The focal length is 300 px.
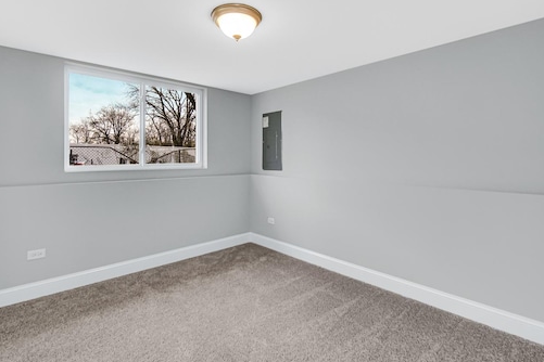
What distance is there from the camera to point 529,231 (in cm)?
230

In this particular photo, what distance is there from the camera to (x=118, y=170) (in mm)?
3485

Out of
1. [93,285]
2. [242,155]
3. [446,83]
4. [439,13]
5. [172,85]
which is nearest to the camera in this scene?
[439,13]

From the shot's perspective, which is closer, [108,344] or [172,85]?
[108,344]

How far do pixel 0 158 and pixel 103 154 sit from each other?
91 cm

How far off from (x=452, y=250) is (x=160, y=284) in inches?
113

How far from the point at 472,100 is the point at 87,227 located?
390 cm

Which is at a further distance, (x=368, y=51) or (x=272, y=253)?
(x=272, y=253)

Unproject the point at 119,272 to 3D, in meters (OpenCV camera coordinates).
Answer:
(-1.73, 1.03, 3.45)

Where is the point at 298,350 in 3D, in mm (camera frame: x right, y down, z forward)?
(179, 1181, 2170)

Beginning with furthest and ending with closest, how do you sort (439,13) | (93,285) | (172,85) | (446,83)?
(172,85) → (93,285) → (446,83) → (439,13)

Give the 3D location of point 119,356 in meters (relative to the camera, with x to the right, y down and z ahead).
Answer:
(-1.04, 1.19, 2.09)

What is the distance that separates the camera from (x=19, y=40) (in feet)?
8.25

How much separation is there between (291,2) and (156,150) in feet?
8.67

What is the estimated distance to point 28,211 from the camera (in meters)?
2.83

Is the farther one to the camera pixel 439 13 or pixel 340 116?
pixel 340 116

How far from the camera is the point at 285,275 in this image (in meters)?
3.48

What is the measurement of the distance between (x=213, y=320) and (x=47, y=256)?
5.94ft

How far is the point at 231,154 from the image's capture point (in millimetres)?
4572

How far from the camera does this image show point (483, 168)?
8.31 ft

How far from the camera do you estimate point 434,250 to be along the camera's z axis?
281 cm

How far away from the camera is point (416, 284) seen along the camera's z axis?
116 inches

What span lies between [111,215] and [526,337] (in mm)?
3913
